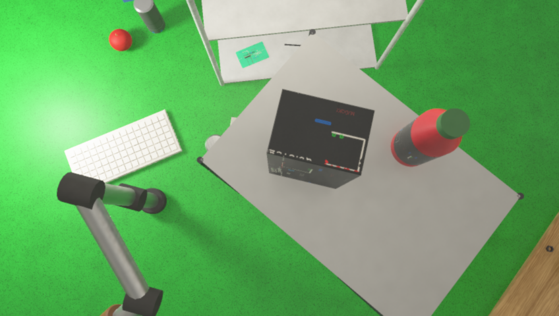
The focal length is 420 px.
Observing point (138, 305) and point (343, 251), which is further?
point (138, 305)

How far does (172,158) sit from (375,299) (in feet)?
2.630

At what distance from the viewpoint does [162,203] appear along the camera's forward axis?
3.761 ft

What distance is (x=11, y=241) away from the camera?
45.70 inches

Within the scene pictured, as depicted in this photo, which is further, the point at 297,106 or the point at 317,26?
the point at 317,26

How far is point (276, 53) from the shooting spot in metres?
1.242

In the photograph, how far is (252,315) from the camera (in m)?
1.138

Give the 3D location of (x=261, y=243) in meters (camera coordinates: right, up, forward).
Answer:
(-0.050, -0.235, 1.167)

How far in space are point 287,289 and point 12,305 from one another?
2.414ft

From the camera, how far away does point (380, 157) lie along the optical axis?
0.571 meters

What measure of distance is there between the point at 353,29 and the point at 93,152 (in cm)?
82.5

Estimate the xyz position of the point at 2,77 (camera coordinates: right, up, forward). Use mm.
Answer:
(-802, 234, 1229)

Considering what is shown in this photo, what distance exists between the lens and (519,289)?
1142 millimetres

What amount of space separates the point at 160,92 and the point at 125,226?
0.391 meters

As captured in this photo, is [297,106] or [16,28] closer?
[297,106]

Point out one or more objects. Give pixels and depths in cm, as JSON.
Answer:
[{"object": "card", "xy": [252, 54], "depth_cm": 124.0}, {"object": "bottle", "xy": [430, 136], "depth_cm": 45.6}, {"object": "box", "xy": [318, 139], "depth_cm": 40.1}, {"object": "can", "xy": [149, 15], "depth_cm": 114.6}]

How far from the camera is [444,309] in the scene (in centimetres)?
114.5

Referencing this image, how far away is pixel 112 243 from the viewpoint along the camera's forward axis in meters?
0.752
